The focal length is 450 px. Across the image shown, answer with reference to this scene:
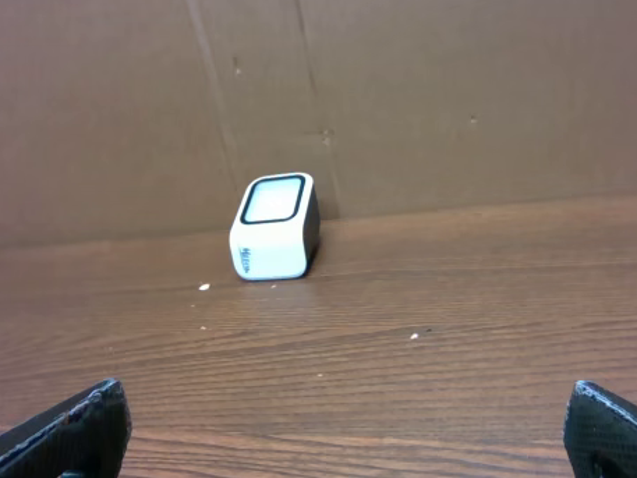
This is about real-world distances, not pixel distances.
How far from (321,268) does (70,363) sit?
27.7 cm

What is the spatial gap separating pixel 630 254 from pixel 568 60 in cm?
23.3

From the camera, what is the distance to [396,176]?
611 mm

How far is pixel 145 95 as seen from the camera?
650 mm

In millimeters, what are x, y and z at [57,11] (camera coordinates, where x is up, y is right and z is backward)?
(308, -352, -628)

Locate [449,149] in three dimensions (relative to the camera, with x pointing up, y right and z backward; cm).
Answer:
(11.6, 17.1, -57.8)

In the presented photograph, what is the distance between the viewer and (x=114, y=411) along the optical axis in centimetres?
9.2

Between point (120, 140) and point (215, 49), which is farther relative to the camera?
point (120, 140)

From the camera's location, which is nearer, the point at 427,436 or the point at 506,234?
the point at 427,436

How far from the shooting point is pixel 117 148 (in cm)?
70.0

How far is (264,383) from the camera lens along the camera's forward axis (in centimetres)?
37.7

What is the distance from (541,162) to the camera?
1.824 feet

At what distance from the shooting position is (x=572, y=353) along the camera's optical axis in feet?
1.084

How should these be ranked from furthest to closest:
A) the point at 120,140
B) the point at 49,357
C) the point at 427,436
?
the point at 120,140
the point at 49,357
the point at 427,436

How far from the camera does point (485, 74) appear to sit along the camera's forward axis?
52.9cm

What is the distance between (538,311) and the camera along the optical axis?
383 mm

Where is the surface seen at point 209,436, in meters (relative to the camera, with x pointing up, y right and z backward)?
(-0.147, -0.080, -0.338)

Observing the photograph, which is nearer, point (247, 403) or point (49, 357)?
point (247, 403)

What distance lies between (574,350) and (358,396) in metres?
0.169

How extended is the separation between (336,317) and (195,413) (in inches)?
5.95

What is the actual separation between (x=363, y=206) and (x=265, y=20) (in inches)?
10.73

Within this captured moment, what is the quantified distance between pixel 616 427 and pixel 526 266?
405 mm

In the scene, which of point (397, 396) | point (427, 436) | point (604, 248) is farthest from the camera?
point (604, 248)
